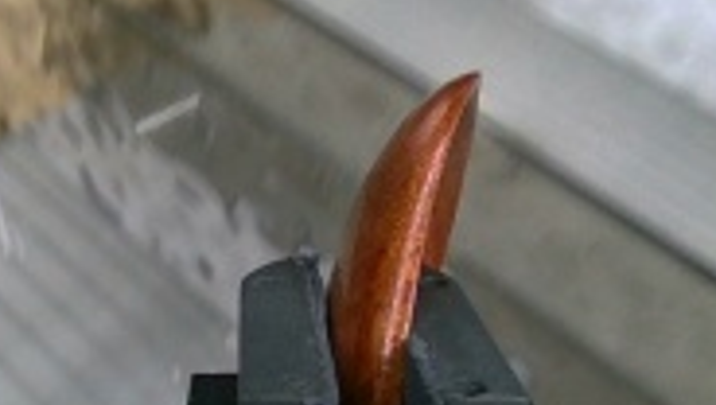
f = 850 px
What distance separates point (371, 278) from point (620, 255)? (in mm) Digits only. 85
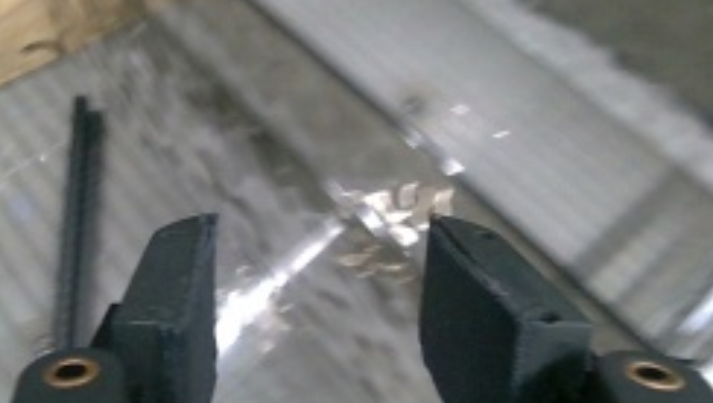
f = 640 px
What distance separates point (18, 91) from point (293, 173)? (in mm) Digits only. 150
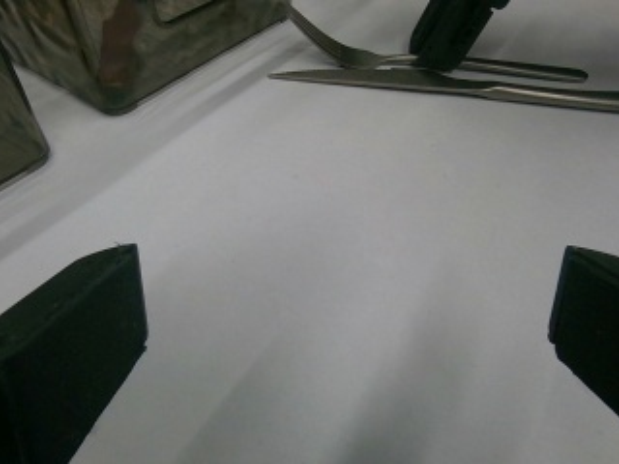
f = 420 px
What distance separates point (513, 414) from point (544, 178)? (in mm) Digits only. 121
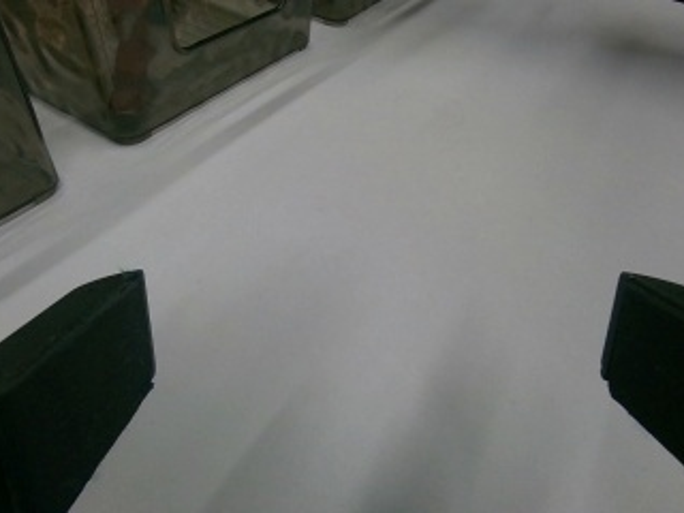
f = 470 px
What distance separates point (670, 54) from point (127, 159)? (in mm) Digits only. 403
